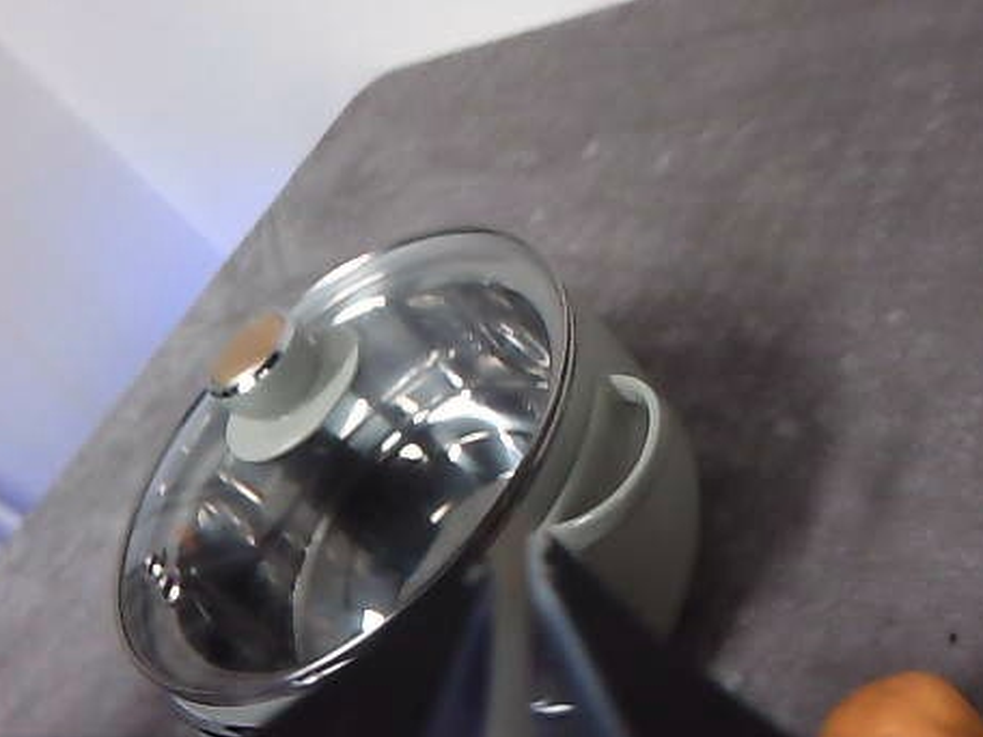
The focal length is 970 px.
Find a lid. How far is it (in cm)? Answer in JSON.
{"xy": [363, 423], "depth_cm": 49.9}
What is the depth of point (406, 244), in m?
0.485
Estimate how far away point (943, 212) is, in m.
0.497
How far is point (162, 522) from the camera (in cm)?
45.5
